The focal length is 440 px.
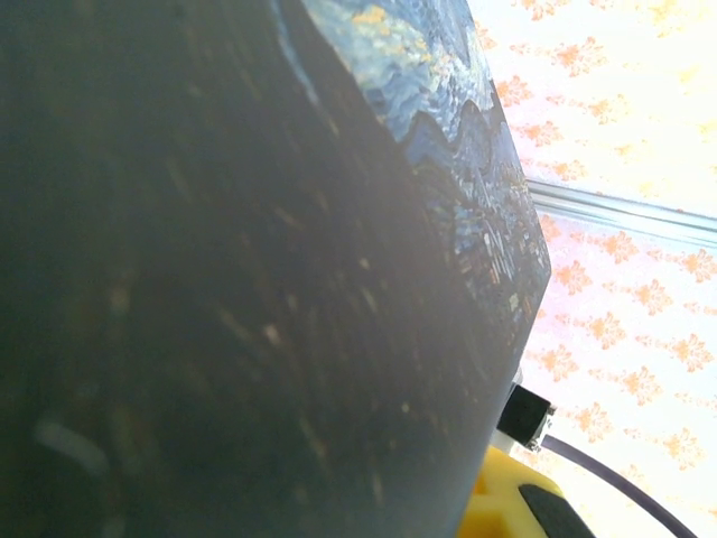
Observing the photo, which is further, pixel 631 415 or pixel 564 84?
pixel 631 415

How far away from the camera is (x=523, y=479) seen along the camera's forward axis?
0.209ft

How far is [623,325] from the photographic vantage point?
2.243ft

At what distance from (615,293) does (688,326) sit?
0.112 metres

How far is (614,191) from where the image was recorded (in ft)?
2.301

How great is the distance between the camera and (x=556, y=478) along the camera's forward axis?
0.630 metres

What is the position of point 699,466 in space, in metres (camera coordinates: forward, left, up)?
(0.614, -0.487, -0.276)

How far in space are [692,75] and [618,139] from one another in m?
0.125

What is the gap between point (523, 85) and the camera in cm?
56.0

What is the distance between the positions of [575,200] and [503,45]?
32.4 centimetres

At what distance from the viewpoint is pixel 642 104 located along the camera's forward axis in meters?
0.530

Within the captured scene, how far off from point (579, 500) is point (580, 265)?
0.353m

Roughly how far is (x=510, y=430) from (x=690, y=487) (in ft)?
2.031

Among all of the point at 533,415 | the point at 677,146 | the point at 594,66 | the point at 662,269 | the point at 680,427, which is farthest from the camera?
the point at 662,269

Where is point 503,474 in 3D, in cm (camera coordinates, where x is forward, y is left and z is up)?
(6.5, -2.2, -3.0)

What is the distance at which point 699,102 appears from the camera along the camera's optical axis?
0.505 metres

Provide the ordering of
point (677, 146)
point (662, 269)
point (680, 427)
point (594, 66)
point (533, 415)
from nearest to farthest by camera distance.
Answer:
1. point (533, 415)
2. point (594, 66)
3. point (677, 146)
4. point (680, 427)
5. point (662, 269)

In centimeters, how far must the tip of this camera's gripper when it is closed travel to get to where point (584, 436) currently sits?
67.9

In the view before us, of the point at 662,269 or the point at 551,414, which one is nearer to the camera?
the point at 551,414

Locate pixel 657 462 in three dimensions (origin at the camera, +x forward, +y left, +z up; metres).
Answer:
(0.622, -0.433, -0.274)

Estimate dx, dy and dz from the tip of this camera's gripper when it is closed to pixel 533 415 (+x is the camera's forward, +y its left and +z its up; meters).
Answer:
(0.103, -0.080, -0.030)

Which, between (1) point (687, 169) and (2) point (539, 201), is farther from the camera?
(2) point (539, 201)

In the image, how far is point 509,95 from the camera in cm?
58.5

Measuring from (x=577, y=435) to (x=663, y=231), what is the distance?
14.03 inches

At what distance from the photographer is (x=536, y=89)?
0.558 m

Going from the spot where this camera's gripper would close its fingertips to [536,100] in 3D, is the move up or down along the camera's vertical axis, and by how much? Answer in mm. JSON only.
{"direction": "up", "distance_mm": 258}
